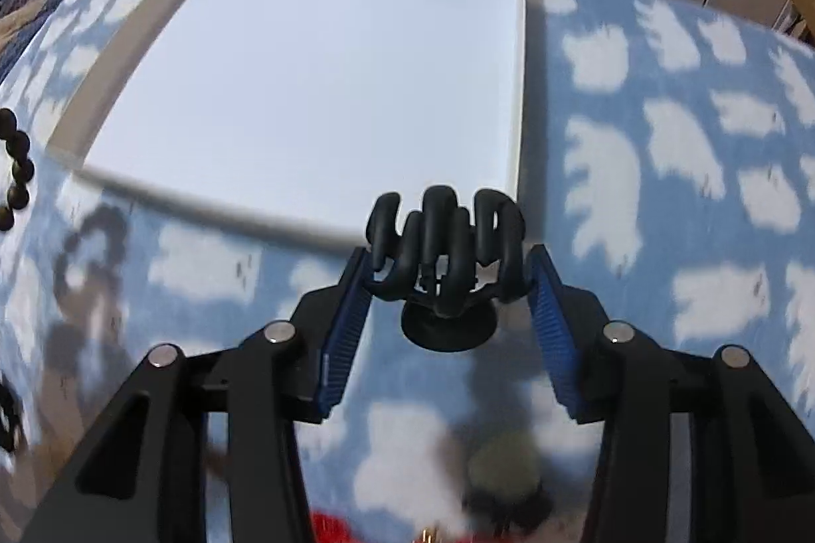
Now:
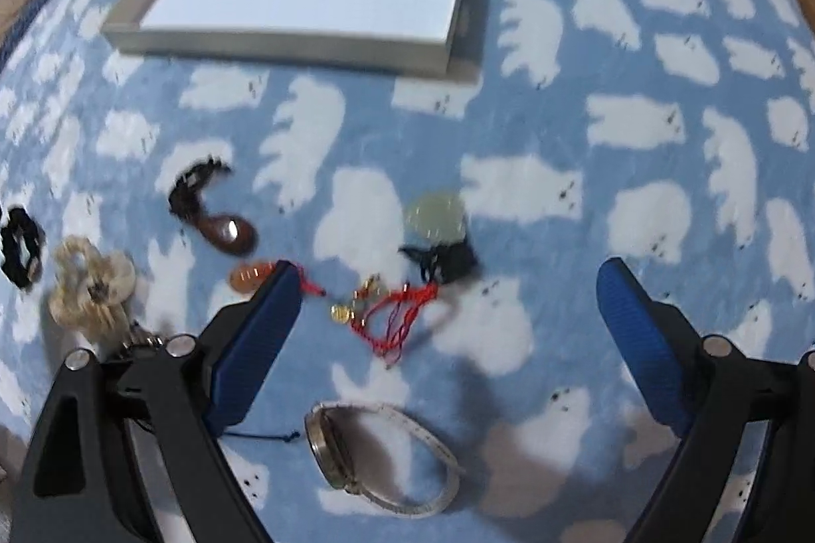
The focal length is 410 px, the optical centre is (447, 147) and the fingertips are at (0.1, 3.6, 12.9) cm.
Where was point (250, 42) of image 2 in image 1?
[231, 212]
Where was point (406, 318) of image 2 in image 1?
out of view
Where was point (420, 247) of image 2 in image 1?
[489, 498]
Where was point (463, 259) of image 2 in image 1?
[539, 509]
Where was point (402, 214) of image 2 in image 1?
[462, 462]
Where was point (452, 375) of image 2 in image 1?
out of view
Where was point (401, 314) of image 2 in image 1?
out of view
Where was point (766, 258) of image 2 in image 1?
out of view
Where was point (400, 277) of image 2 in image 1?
[465, 525]
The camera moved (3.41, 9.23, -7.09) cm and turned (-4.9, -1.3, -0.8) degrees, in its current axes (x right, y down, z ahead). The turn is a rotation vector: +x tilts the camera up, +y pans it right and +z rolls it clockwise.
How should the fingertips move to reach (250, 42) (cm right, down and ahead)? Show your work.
Match in image 1: (231, 212)
Lens distortion: too large to triangulate
Estimated depth ≈ 26.4 cm
Right of the camera ≈ -14.2 cm
Down from the camera ≈ -7.6 cm
Offset = (right, down, depth) - fingertips = (-14.2, -7.6, 26.4) - (0.1, 3.6, 12.9) = (-14.3, -11.2, 13.5) cm
Is that point where the fingertips would close? no
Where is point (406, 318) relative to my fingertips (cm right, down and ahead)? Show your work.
Match in image 1: out of view, so can't triangulate
Estimated depth ≈ 18.6 cm
Right of the camera ≈ -2.0 cm
Down from the camera ≈ 8.3 cm
Offset = (right, down, depth) - fingertips = (-2.0, 8.3, 18.6) - (0.1, 3.6, 12.9) = (-2.1, 4.7, 5.7) cm
Is that point where the fingertips would close? no
